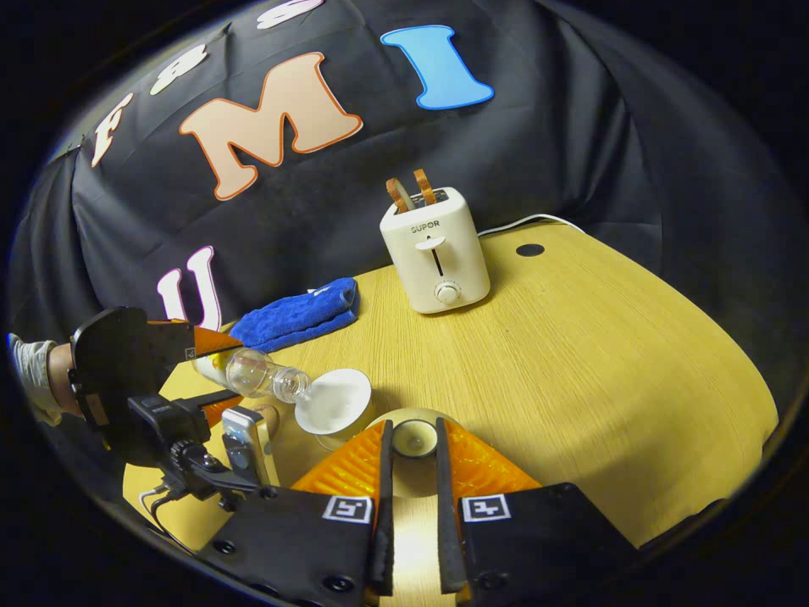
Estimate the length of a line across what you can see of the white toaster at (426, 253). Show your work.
Real size ~ 12.0 cm
Edge pixels: (394, 265), (477, 237)
Size in the image = sqrt((477 - 394)**2 + (265 - 237)**2) = 88 px
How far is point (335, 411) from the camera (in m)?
0.23
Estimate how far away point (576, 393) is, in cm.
21.4
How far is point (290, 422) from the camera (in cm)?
30.0
